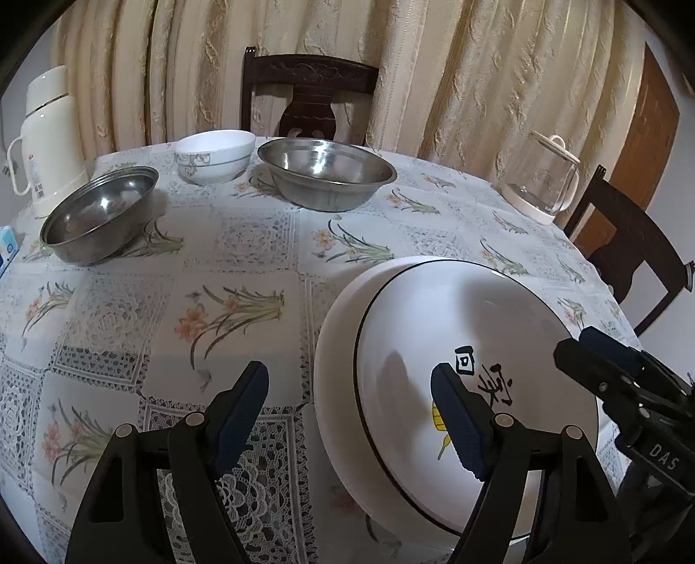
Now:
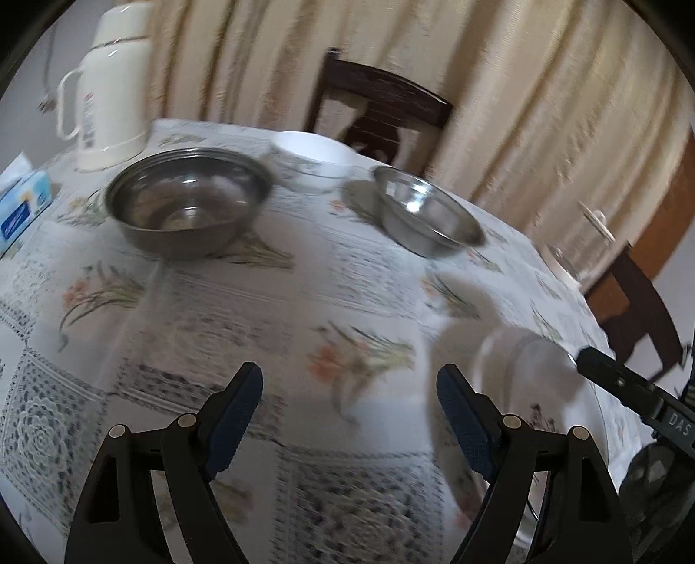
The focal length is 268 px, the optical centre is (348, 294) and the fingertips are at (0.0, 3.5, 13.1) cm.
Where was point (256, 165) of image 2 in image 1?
[147, 172]
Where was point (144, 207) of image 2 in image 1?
[73, 233]
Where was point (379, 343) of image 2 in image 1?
[248, 299]
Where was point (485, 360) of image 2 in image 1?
[354, 295]
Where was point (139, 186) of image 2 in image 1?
[67, 217]
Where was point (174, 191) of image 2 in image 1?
[95, 214]
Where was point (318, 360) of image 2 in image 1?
[186, 321]
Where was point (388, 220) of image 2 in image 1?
[281, 186]
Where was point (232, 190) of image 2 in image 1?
[132, 198]
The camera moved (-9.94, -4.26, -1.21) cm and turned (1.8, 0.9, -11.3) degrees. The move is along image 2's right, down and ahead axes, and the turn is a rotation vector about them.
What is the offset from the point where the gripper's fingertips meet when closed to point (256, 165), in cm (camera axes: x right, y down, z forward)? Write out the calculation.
Same point in image 1: (147, 172)
Lens distortion: too large to triangulate
Depth ≈ 21.6 cm
Right of the camera ≈ -8.5 cm
Down from the camera ≈ -11.9 cm
Offset = (right, down, depth) - fingertips = (-8.5, -11.9, 21.6) - (0.0, 3.5, 13.1) = (-8.5, -15.4, 8.5) cm
If I closed now, would that point be between the fingertips? no
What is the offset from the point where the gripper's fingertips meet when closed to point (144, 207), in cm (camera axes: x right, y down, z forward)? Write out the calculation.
Same point in image 1: (73, 233)
Lens distortion: too large to triangulate
Depth ≈ 17.7 cm
Right of the camera ≈ -18.0 cm
Down from the camera ≈ -7.7 cm
Offset = (right, down, depth) - fingertips = (-18.0, -7.7, 17.7) - (0.0, 3.5, 13.1) = (-18.0, -11.2, 4.6) cm
If I closed now, would that point be between the fingertips? no
